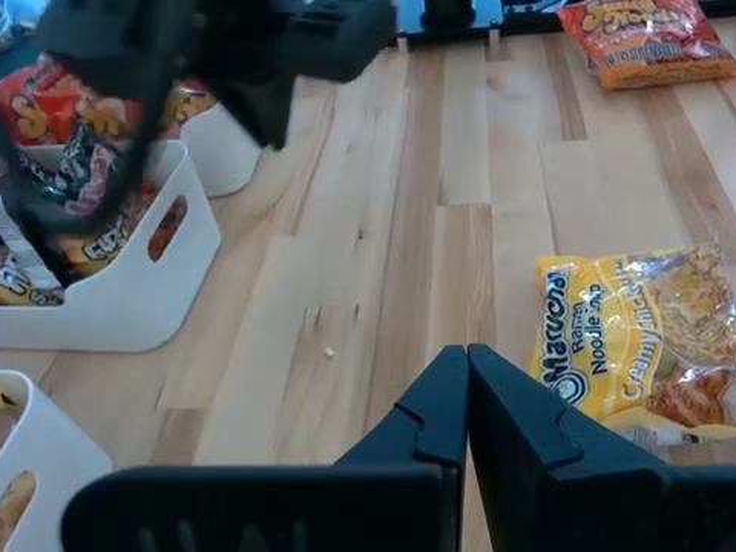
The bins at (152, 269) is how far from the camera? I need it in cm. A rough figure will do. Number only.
33
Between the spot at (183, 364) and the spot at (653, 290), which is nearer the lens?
spot at (653, 290)
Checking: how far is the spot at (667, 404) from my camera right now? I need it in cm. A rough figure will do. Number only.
21
